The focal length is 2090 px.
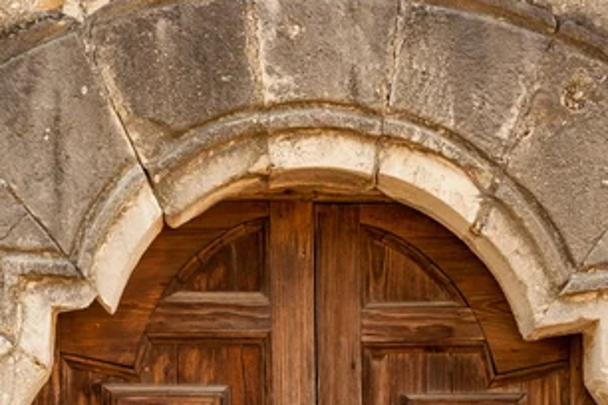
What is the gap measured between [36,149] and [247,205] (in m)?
0.57

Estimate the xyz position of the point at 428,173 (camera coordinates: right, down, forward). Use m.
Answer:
(0.27, -0.06, 4.49)

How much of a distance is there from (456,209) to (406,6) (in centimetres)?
45

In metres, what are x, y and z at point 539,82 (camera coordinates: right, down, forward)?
(0.50, -0.26, 4.49)

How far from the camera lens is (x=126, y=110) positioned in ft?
14.5

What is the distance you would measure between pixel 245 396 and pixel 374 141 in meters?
0.67

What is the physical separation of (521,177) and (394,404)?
2.05ft

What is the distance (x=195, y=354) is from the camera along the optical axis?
15.4ft

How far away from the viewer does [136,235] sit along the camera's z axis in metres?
4.44

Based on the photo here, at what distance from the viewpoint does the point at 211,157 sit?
4.46 m

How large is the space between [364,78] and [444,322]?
0.63 metres

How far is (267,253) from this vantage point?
186 inches

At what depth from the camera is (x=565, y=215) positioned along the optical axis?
4445 millimetres

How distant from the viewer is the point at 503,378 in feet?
15.5

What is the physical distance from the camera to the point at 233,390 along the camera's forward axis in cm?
469

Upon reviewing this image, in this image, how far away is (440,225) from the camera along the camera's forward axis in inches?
186

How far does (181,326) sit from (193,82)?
595 millimetres

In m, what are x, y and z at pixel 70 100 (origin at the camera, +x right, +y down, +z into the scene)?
(-0.49, -0.22, 4.42)
